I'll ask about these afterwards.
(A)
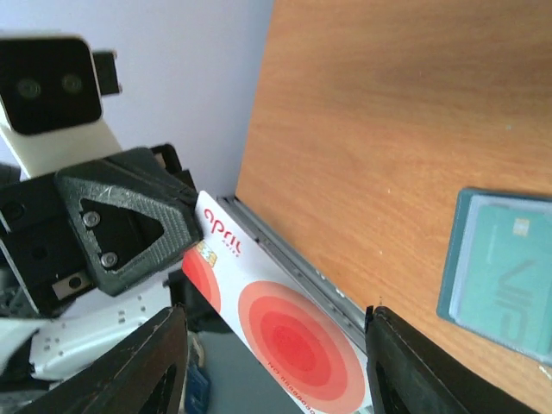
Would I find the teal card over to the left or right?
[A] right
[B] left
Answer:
A
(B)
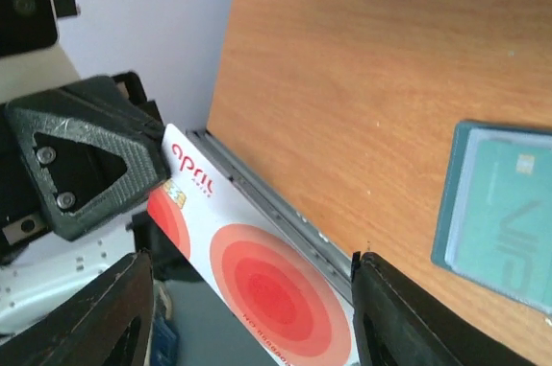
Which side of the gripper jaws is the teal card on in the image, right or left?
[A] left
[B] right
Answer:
B
